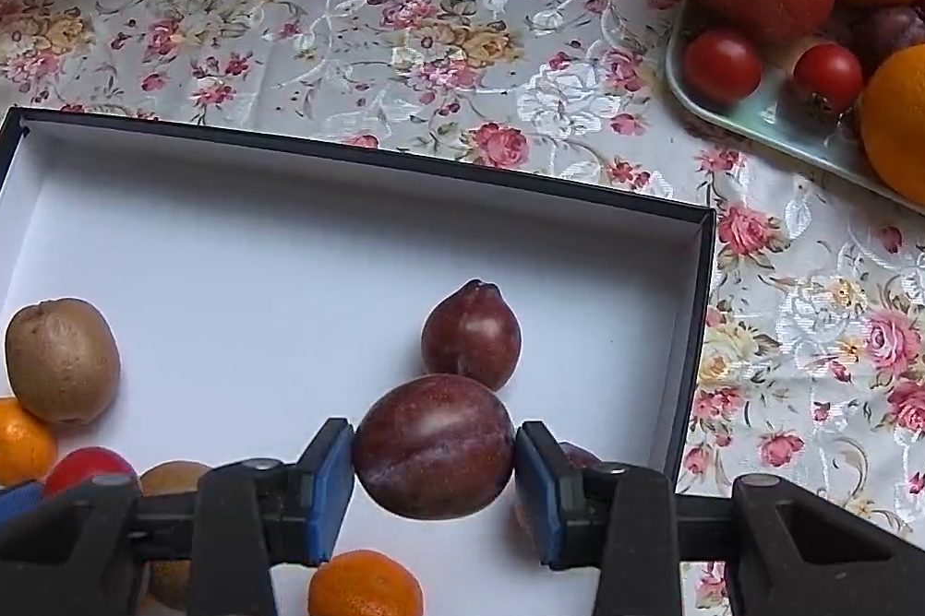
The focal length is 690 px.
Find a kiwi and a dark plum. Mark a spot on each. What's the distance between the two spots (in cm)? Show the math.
Kiwi: pixel (59, 344), depth ≈ 24.6 cm
Dark plum: pixel (469, 335), depth ≈ 23.1 cm
Gap across the image ≈ 16.3 cm
Depth gap = 24.6 - 23.1 = 1.5 cm
Total distance = √(gap across the image² + depth gap²) = √(16.3² + 1.5²) = 16.4 cm
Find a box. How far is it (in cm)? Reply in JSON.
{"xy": [264, 281], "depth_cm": 28.0}
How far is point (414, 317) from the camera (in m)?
0.27
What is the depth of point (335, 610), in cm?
20.9
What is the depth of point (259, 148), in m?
0.27
